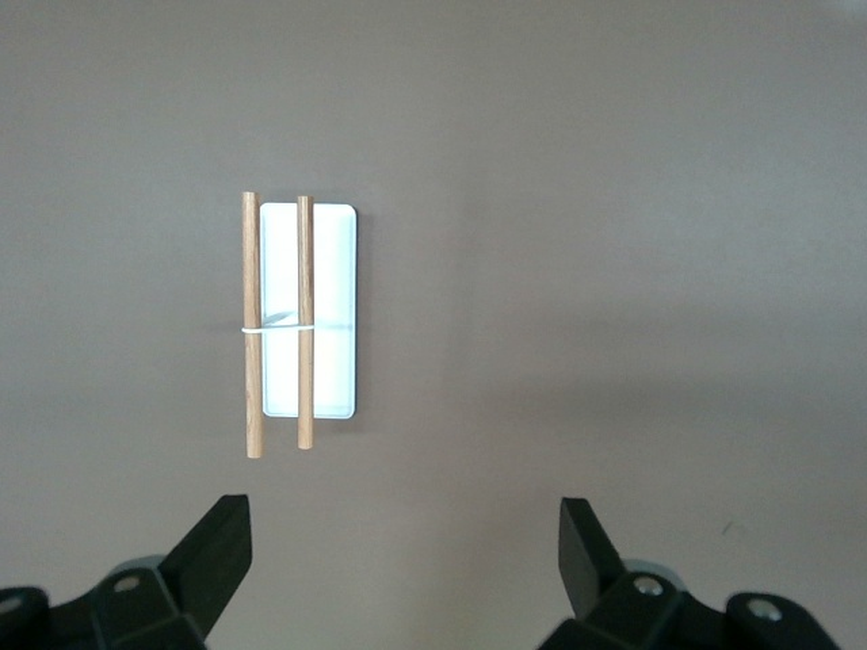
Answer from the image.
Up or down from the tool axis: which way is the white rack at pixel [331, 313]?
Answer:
up
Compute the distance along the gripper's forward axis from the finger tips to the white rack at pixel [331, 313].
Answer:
0.43m
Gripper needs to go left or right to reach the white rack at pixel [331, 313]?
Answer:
left
